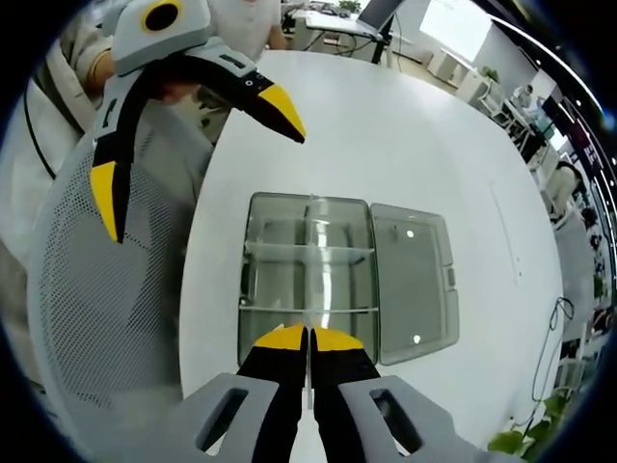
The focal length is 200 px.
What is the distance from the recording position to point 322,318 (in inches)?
7.66

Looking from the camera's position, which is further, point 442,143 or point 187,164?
point 442,143

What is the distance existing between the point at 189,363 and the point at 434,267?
292 millimetres

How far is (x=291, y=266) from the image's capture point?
21.2 cm

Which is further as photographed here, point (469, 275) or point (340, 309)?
point (469, 275)

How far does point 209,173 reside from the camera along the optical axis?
0.245 metres

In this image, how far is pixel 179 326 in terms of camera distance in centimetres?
17.2

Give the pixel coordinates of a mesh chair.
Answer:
(117, 319)

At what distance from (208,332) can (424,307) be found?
0.228 meters

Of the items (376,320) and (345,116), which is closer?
(376,320)

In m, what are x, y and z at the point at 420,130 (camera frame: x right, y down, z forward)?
(0.238, -0.224, 0.345)

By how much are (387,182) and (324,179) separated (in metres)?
0.093

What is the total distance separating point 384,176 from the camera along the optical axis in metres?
0.276

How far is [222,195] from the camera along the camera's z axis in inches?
9.22

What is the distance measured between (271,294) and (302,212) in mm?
92

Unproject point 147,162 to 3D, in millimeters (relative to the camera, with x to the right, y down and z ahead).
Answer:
(-191, -87, 174)

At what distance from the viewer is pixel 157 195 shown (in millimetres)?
195

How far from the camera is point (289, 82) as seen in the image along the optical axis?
0.357 metres
